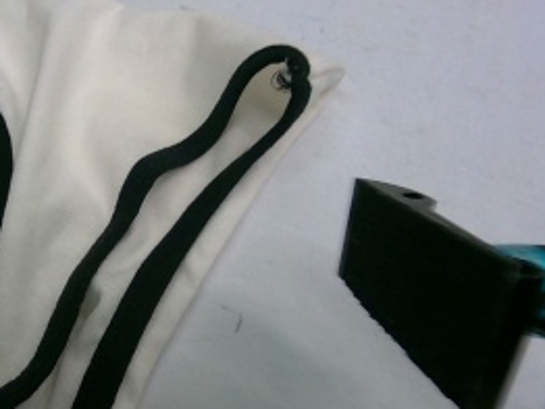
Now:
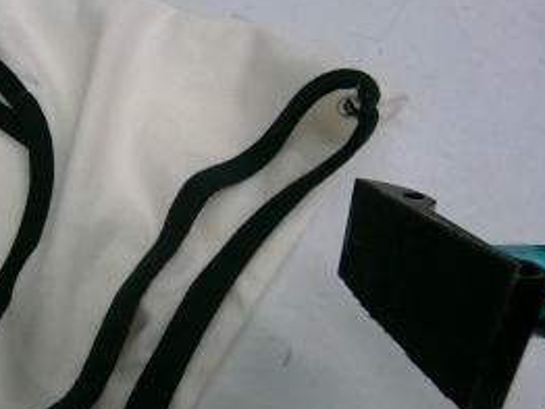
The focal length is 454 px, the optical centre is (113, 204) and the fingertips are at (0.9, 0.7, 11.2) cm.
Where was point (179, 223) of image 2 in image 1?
[129, 205]
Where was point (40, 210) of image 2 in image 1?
[0, 205]
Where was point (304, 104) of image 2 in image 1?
[241, 82]
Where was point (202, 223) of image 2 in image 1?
[153, 204]
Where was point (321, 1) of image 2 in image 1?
out of view
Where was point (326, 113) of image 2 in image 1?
[262, 88]
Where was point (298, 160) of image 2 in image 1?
[242, 137]
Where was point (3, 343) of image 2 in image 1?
out of view
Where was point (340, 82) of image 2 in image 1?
[270, 57]
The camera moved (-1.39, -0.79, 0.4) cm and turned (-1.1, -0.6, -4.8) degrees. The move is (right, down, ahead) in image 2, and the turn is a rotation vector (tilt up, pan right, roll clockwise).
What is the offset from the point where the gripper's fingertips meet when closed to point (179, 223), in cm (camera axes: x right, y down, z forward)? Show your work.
In image 1: (129, 205)
Lens distortion: small
With the camera's turn undone = (129, 205) rotated by (1.1, 0.6, 4.8) degrees = (134, 198)
Shift in x = 134 - 179 = -45 px
Pixels from centre = 134 - 113 = 21 px
Depth = (focal length × move right - pixels from centre × move ahead) / shift = (454 × (-1.39) - 21 × 0.4) / (-45) = (-631.06 - 8.4) / (-45) = -639.46 / (-45) = 14.2 cm
Right of the camera = (x - centre x) × depth / focal length = (179 - 113) × 14.2 / 454 = 2.1 cm
Down from the camera = (y - centre y) × depth / focal length = (223 - 204) × 14.2 / 454 = 0.6 cm
From the fingertips = (right, down, depth) - fingertips = (2.1, 0.6, 14.2) - (0.9, 0.7, 11.2) = (1.2, -0.1, 3.0) cm
Is that point where the fingertips would close? no
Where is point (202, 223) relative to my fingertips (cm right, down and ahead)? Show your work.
In image 1: (153, 204)
Lens distortion: small
With the camera's turn undone = (153, 204) rotated by (1.1, 0.6, 4.8) degrees = (158, 199)
Shift in x = 158 - 202 = -44 px
Pixels from centre = 158 - 113 = 45 px
Depth = (focal length × move right - pixels from centre × move ahead) / shift = (454 × (-1.39) - 45 × 0.4) / (-44) = (-631.06 - 18) / (-44) = -649.06 / (-44) = 14.8 cm
Right of the camera = (x - centre x) × depth / focal length = (202 - 113) × 14.8 / 454 = 2.9 cm
Down from the camera = (y - centre y) × depth / focal length = (223 - 204) × 14.8 / 454 = 0.6 cm
From the fingertips = (right, down, depth) - fingertips = (2.9, 0.6, 14.8) - (0.9, 0.7, 11.2) = (2.0, -0.1, 3.6) cm
Is that point where the fingertips would close? no
